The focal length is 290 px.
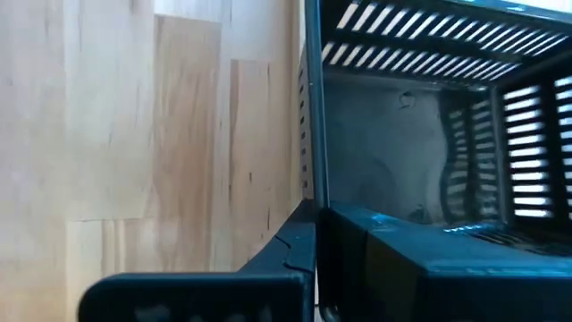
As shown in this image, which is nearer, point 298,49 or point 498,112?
point 298,49

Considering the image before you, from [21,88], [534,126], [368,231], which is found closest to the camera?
[368,231]

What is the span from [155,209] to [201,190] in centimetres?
2.9

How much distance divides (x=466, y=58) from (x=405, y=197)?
10.2 cm

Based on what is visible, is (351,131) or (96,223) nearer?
(96,223)

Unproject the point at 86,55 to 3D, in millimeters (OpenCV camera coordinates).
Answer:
(-111, -58, 156)

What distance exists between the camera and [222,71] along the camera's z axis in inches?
7.03

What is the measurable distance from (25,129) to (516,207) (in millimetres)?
321

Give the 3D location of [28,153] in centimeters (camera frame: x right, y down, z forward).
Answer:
(-13.9, -0.5, 15.2)

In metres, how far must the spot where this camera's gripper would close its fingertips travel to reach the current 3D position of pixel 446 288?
0.075

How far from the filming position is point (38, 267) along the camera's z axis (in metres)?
0.157

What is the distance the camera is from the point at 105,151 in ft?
0.532

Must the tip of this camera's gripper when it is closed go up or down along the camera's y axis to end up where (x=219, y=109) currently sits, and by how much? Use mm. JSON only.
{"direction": "up", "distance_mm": 51}

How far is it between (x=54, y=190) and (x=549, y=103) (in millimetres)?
318

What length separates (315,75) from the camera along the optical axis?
0.109 m

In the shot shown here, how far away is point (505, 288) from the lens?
0.113 feet

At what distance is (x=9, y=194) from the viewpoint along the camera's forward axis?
15.0 centimetres

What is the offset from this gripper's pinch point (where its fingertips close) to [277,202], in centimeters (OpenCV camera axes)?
(-1.9, 0.9, 8.6)

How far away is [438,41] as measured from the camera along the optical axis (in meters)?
0.178

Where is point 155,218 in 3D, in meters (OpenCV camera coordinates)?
(-0.081, 0.034, 0.173)

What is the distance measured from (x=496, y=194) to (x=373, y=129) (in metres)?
0.113

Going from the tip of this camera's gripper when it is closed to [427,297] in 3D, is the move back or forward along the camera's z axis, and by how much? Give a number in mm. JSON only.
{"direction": "back", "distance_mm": 74}

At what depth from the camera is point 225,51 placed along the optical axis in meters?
0.179

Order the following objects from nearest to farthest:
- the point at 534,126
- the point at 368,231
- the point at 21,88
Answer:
1. the point at 368,231
2. the point at 21,88
3. the point at 534,126

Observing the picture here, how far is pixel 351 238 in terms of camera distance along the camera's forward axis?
71 millimetres

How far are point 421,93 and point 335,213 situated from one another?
16.5 centimetres

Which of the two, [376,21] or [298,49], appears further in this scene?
[298,49]
